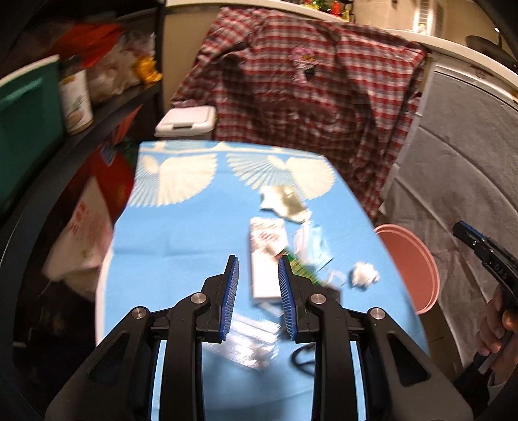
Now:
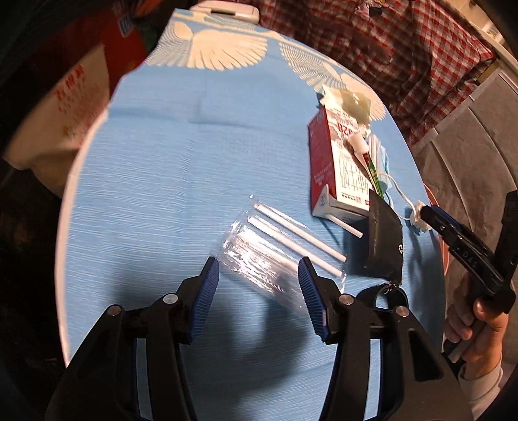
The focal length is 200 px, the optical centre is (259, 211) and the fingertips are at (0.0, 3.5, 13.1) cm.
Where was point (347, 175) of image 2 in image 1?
[265, 276]
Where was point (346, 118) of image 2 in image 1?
[270, 224]
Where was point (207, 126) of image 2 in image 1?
[175, 257]
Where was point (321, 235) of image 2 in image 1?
[256, 317]
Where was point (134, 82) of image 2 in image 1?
[124, 225]
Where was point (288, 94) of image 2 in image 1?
[234, 208]
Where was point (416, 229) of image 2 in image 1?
[361, 287]
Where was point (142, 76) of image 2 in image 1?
[129, 218]
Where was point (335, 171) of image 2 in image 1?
[253, 276]
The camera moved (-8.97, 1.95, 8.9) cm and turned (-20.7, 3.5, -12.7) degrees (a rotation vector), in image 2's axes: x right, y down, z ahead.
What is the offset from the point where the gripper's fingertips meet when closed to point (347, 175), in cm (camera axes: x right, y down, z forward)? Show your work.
Match in image 1: (265, 276)
Lens distortion: too large to triangulate
Depth by eye ~ 15.5 cm
Right of the camera ~ 7.4 cm
Down from the camera ~ -3.0 cm
Offset = (right, down, depth) - fingertips = (7.4, -3.0, 15.5) - (0.0, 3.5, 13.1) = (7.4, -6.5, 2.4) cm
Between the fingers? no
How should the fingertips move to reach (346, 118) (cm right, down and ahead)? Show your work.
Match in image 1: (270, 224)
Lens distortion: too large to triangulate
Depth by eye ~ 18.7 cm
Right of the camera ~ 9.5 cm
Down from the camera ~ -10.1 cm
Offset = (right, down, depth) - fingertips = (9.5, -10.1, 18.7) - (0.0, 3.5, 13.1) = (9.5, -13.6, 5.6) cm
Between the fingers? no
